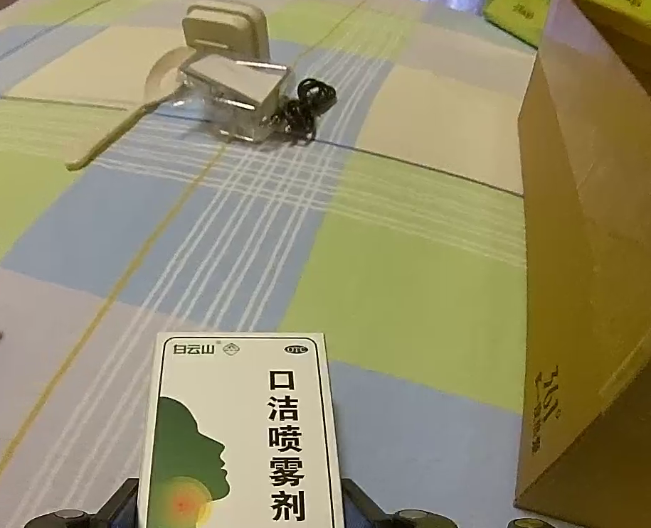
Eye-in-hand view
From the lens, the green-and-white spray box seen at <241, 482> is about 11cm away.
The open cardboard box seen at <618, 313> and the green-and-white spray box seen at <241, 482> are 11cm apart.
The depth gap between the open cardboard box seen at <618, 313> and the farther surface at <264, 153> is 18cm.
The camera sees the surface at <536, 144> at a depth of 31cm.
